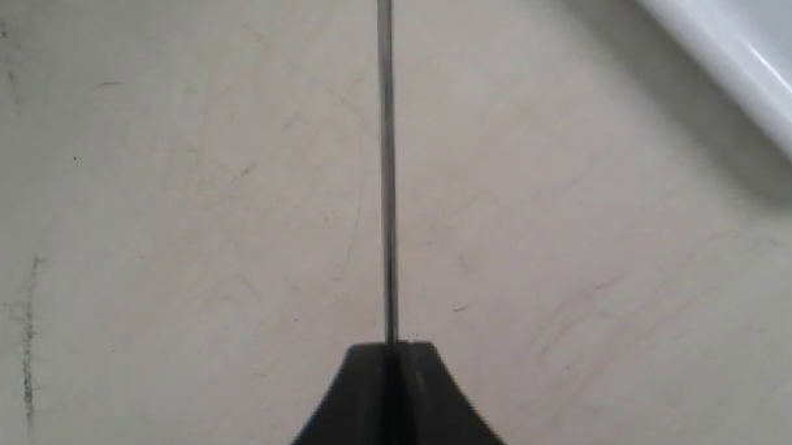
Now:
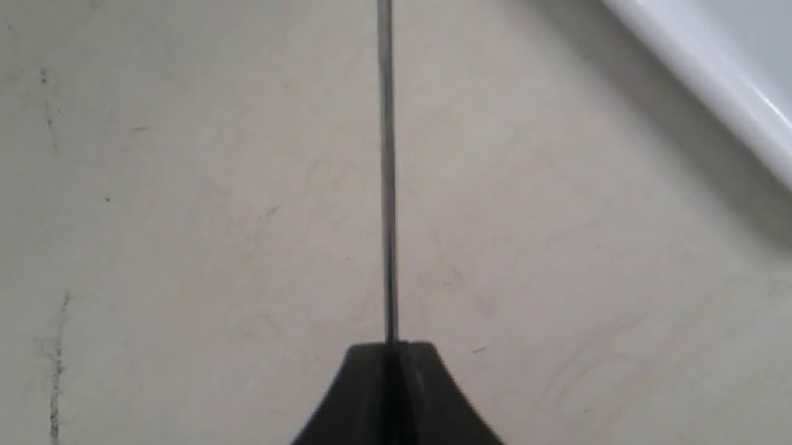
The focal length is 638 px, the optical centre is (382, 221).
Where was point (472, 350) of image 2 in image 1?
[454, 310]
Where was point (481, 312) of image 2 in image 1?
[463, 272]
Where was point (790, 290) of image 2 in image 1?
[772, 247]
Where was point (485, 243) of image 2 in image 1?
[467, 202]
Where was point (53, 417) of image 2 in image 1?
[27, 382]
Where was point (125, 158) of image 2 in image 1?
[91, 114]
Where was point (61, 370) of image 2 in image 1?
[33, 334]
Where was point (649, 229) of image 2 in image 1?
[632, 186]
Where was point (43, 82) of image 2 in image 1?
[2, 34]
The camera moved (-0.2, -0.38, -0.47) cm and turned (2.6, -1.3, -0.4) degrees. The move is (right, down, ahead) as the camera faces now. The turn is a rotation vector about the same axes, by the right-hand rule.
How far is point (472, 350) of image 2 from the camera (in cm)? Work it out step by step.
Same point in image 1: (454, 310)
Lens distortion: small
Without the rotation = (454, 310) rotated by (-2.6, 1.3, 0.4) degrees = (469, 341)
Disparity in y = 341 - 350 = -9 px, too small to triangulate
Depth ≈ 21.5 cm
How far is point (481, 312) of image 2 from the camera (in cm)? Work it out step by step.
Same point in image 1: (463, 272)
Lens distortion: small
Without the rotation = (463, 272) rotated by (-2.6, 1.3, 0.4) degrees = (478, 302)
Disparity in y = 302 - 312 = -10 px
Pixels from centre = 302 - 221 = 81 px
Depth = (focal length × move down - pixels from centre × move ahead) / disparity = (638 × (-0.38) - 81 × (-0.47)) / (-10) = (-242.44 - (-38.07)) / (-10) = -204.37 / (-10) = 20.4 cm
